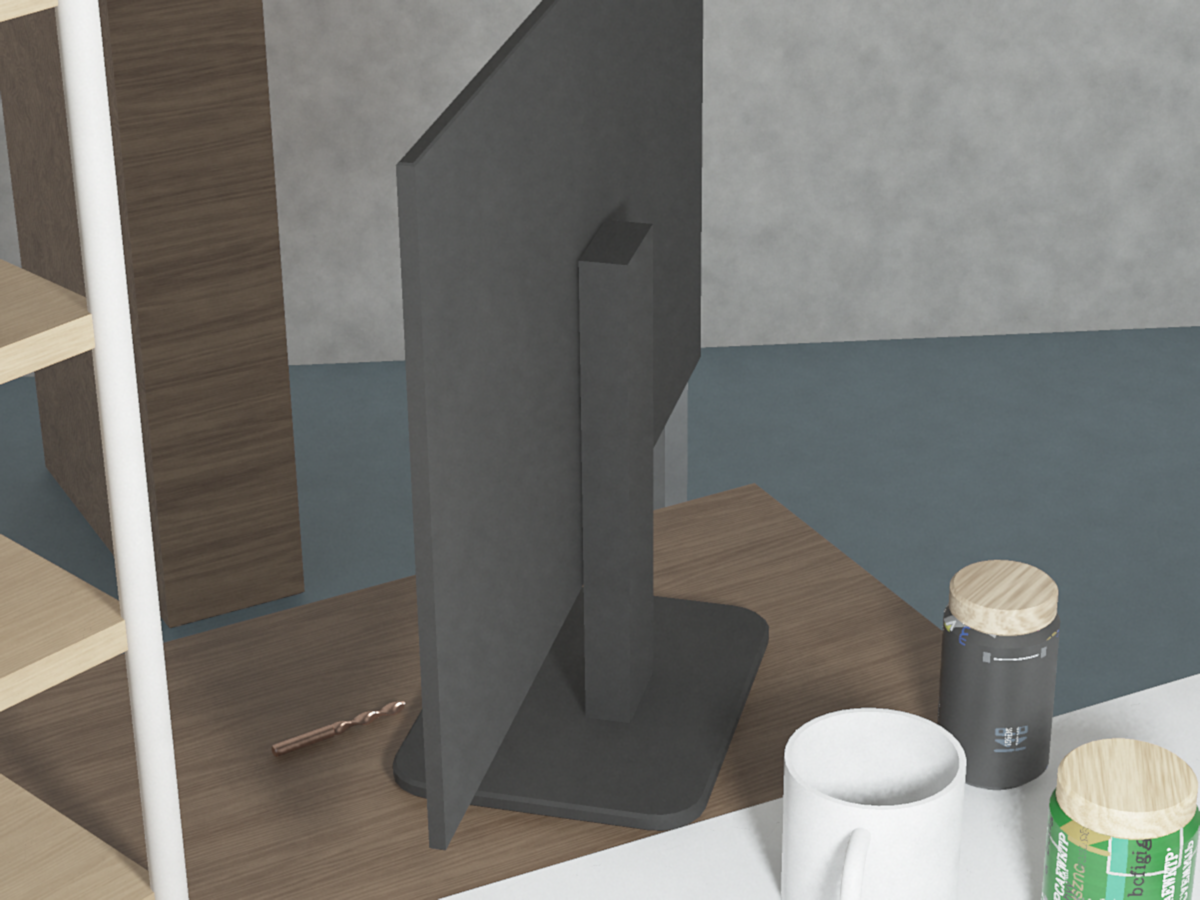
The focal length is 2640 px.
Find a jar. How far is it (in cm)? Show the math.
Position in the image: (1000, 671)
Edge pixels: (991, 789), (1005, 560)
Span in the image = sqrt((1005 - 991)**2 + (789 - 560)**2) = 229 px
True span ~ 12.1 cm
Distance = focal length * true span / span in the image = 2640 * 12.1 / 229 = 139.5 cm
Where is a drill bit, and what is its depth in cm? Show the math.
Position in the image: (333, 729)
Edge pixels: (272, 751), (404, 704)
Span in the image = sqrt((404 - 272)**2 + (751 - 704)**2) = 140 px
True span ~ 8.1 cm
Distance = focal length * true span / span in the image = 2640 * 8.1 / 140 = 152.7 cm
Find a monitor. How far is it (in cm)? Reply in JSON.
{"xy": [560, 429], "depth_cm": 132.4}
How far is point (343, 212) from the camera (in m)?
3.70
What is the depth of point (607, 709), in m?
1.44
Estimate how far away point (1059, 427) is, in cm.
360.0
